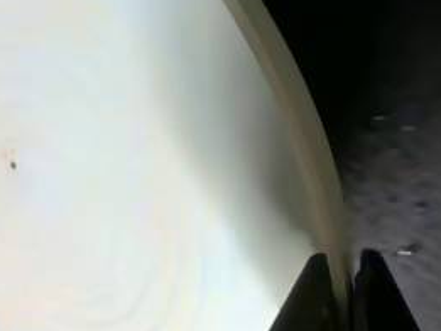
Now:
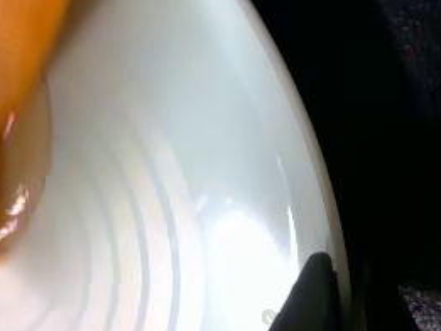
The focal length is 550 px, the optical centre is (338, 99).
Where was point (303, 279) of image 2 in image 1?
on the gripper
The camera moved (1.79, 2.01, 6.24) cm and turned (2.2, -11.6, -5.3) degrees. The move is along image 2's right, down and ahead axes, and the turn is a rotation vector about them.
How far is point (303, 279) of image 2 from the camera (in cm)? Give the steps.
Same point in image 1: it moves with the camera, so can't triangulate
Depth ≈ 8.1 cm
